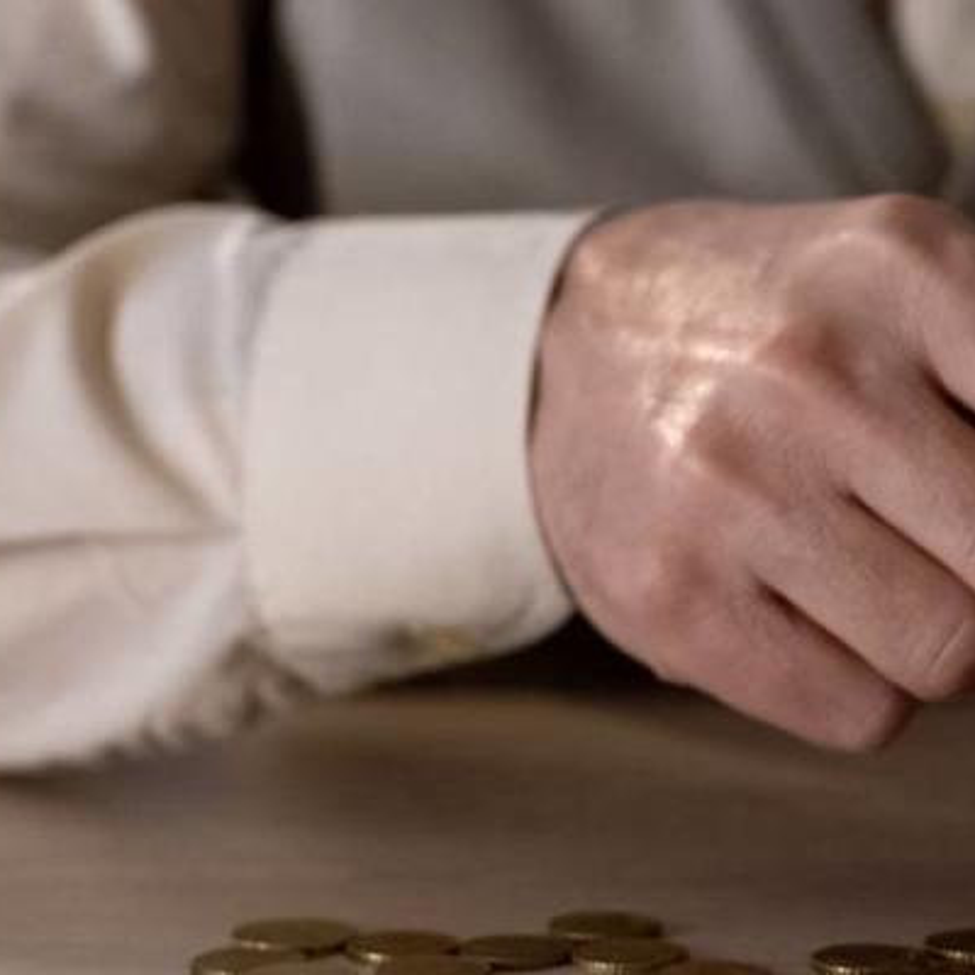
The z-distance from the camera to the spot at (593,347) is 0.73m.
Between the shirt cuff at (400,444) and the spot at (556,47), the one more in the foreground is the shirt cuff at (400,444).
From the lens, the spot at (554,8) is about 0.94m away.
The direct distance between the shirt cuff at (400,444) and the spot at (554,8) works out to 0.20m.
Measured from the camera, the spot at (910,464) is 0.66m away.
